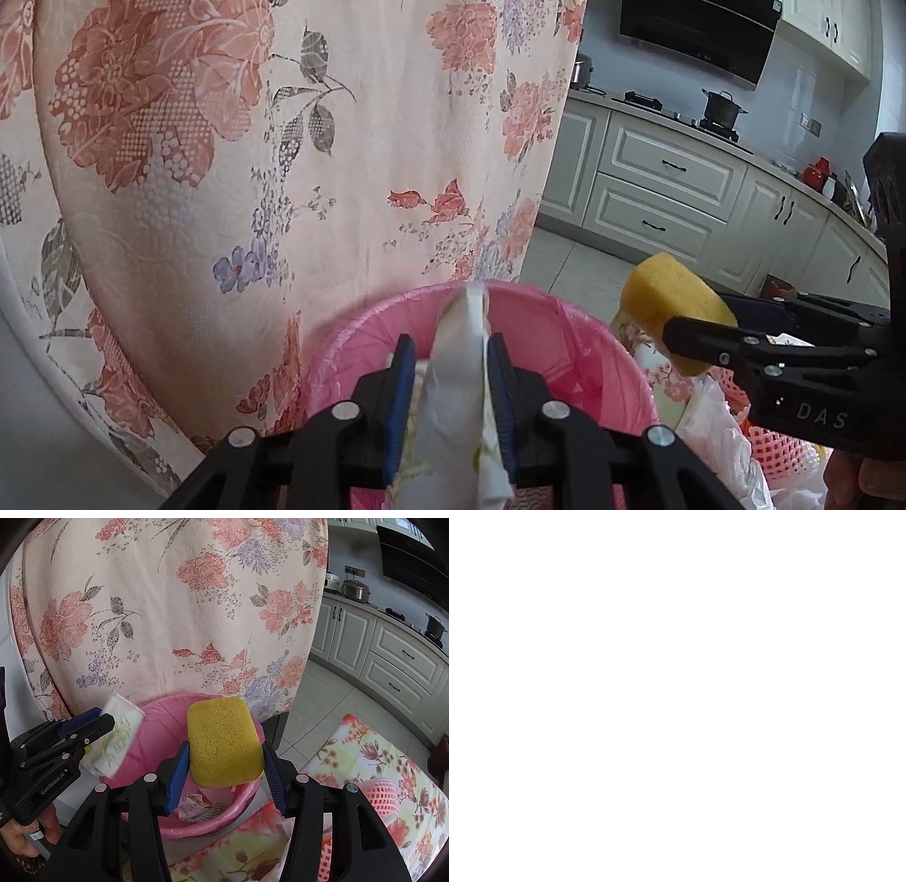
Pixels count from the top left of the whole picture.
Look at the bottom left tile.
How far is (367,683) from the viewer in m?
1.176

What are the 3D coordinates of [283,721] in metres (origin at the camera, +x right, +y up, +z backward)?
(0.256, -0.086, -0.742)

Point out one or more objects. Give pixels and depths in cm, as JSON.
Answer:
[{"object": "yellow sponge", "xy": [225, 742], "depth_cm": 11.1}, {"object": "pink-lined trash bin", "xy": [157, 705], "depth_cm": 30.2}, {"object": "flattened white paper cup", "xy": [118, 736], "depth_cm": 15.3}]

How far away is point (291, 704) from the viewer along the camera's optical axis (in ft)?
2.004

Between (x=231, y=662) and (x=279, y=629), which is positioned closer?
(x=231, y=662)

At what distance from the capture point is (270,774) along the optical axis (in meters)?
0.090

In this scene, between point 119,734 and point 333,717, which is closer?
point 119,734

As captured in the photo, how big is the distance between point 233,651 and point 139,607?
0.195 metres

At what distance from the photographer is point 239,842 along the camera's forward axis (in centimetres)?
18.3

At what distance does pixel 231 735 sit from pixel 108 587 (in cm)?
25.9

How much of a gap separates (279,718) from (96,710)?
65.1 cm

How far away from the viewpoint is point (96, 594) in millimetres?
155

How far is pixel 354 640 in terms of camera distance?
114.8 cm

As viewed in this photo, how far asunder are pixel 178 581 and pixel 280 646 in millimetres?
302

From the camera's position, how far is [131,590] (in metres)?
0.188

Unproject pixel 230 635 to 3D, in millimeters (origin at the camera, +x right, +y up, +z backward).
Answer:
(9, 126, -307)

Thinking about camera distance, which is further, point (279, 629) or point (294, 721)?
point (294, 721)

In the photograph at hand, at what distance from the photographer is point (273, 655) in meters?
0.427
